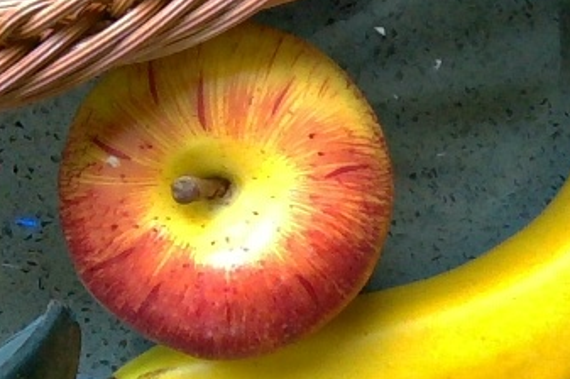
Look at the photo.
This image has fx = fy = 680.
Input: Do we move right or left to line up with the banana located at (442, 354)? Answer in a sentence.
Output: The side of the gripper that the banana is on is the right.
Input: How far forward along the gripper's axis does the banana sit relative to the gripper's fingertips? Answer in a sentence.
Output: Looking down the gripper's axis, the fingertips are behind the banana by 0.050 m.
Input: In the picture from the camera on the wrist, what's the up/down difference between the banana and the gripper's direction line? Answer in a sentence.
Output: In the tool frame, the up-or-down offset from the tool line to the banana is 0.053 m down.
